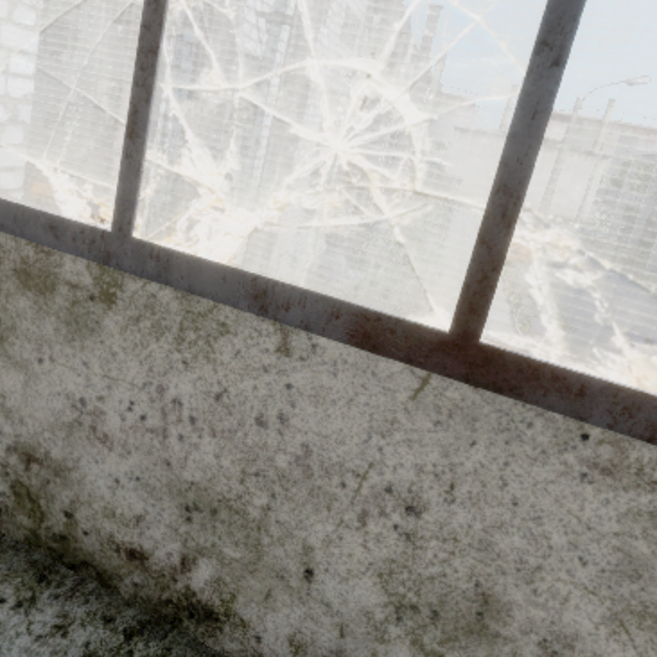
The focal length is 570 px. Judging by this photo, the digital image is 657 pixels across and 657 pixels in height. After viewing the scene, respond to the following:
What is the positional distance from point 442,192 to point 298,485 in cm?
6608

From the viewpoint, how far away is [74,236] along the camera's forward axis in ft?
3.92

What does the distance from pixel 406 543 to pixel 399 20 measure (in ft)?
75.2

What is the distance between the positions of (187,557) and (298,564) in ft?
0.87

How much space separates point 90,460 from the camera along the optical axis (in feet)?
4.44

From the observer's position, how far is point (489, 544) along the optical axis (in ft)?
3.86

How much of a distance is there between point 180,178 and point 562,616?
768 cm

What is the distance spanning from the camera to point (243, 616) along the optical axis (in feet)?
4.48

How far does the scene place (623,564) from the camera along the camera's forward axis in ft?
3.71

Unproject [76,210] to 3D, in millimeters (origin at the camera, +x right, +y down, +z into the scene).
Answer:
(-6200, -2873, 13077)

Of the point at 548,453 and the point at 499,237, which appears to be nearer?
the point at 499,237

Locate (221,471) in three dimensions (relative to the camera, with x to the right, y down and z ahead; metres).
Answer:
(-0.24, 0.30, 1.27)

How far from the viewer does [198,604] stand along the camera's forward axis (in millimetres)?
1389

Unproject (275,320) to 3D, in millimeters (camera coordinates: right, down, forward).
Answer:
(-110, -21, 1145)

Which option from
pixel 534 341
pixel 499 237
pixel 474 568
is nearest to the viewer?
pixel 499 237

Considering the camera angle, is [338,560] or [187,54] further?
[187,54]

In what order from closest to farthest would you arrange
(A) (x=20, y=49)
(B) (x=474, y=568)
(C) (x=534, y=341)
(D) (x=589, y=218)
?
(B) (x=474, y=568) → (A) (x=20, y=49) → (C) (x=534, y=341) → (D) (x=589, y=218)

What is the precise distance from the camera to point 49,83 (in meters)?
28.2

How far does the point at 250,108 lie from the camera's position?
40.7ft

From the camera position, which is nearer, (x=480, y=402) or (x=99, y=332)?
(x=480, y=402)

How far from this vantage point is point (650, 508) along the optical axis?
43.0 inches

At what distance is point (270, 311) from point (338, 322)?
0.14m

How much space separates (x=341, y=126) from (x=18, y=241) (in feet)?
70.9
